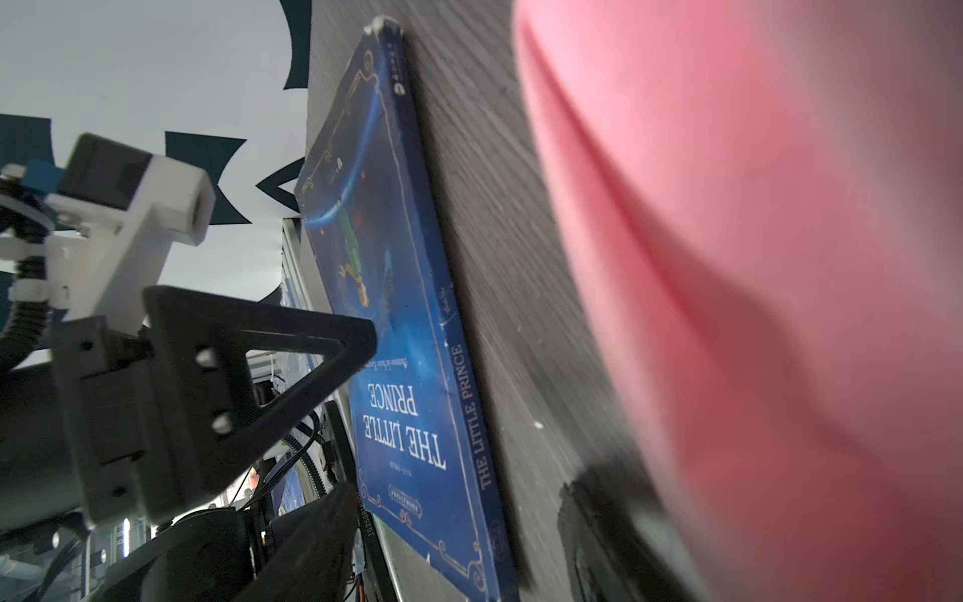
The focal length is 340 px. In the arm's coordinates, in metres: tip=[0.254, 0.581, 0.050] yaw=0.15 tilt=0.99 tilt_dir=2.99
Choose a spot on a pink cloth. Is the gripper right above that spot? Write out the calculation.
Pink cloth: at (750, 134)
Going straight down, the gripper lands at: (532, 455)
Offset right in the image ≈ 0.046 m
Offset up in the image ≈ 0.083 m
Image right, in the arm's axes = (cos(yaw), sin(yaw)) = (cos(0.15), sin(0.15)) = (0.989, 0.149)
Image up, in the arm's axes = (-sin(yaw), cos(yaw)) = (-0.149, 0.989)
Move = offset right × image right + offset up × image up = 0.046 × (0.989, 0.149) + 0.083 × (-0.149, 0.989) = (0.033, 0.089) m
Goal = tip + move = (0.254, 0.581) + (0.033, 0.089) = (0.287, 0.670) m
Length of the move = √(0.033² + 0.089²) = 0.095 m
Lined up (within 0.02 m)? 0.095 ≥ 0.02, so no
